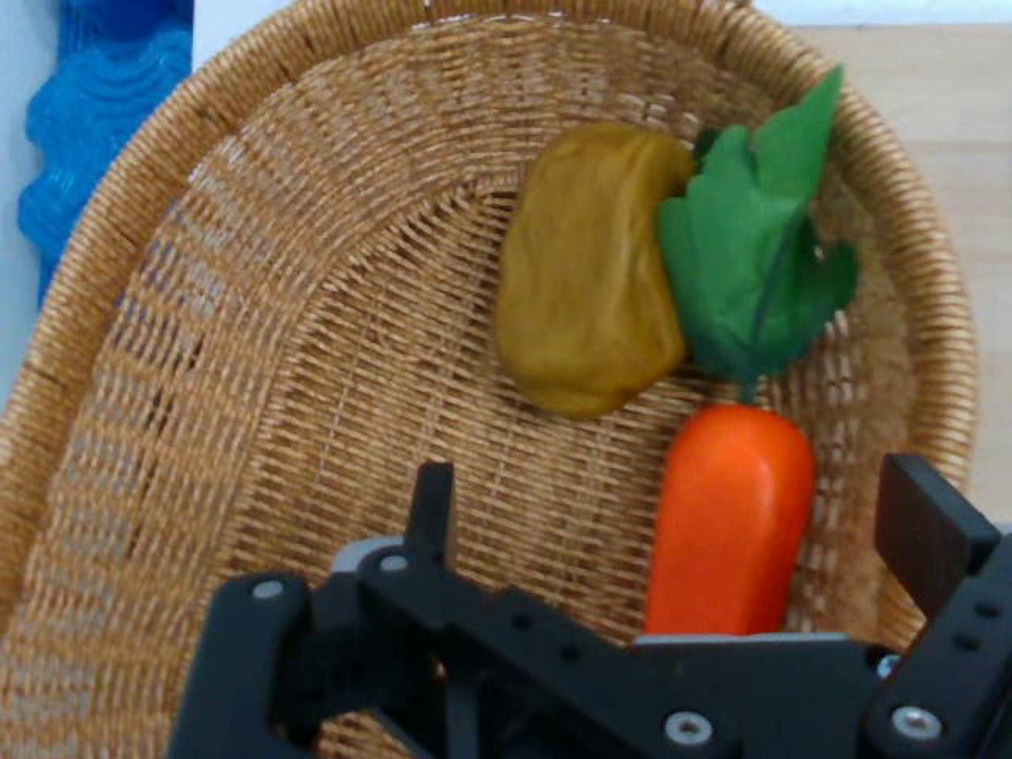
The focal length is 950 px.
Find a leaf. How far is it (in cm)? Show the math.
Location: (756, 293)
Endpoints: (658, 239), (814, 226)
Span in pixels = sqrt((814 - 658)**2 + (239 - 226)**2) = 157 px
Real span ~ 4.9 cm
Distance from the camera = focal length * real span / span in pixels = 950 * 4.9 / 157 = 29.6 cm
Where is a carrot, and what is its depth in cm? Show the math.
Location: (739, 478)
Endpoints: (658, 514), (802, 534)
Span in pixels = sqrt((802 - 658)**2 + (534 - 514)**2) = 145 px
Real span ~ 4.0 cm
Distance from the camera = focal length * real span / span in pixels = 950 * 4.0 / 145 = 26.2 cm
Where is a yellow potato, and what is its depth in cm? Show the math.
Location: (589, 332)
Endpoints: (587, 417), (597, 124)
Span in pixels = sqrt((597 - 587)**2 + (417 - 124)**2) = 293 px
Real span ~ 9.0 cm
Distance from the camera = focal length * real span / span in pixels = 950 * 9.0 / 293 = 29.2 cm
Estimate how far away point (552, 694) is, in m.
0.10
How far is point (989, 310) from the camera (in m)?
0.31
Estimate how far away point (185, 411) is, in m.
0.34
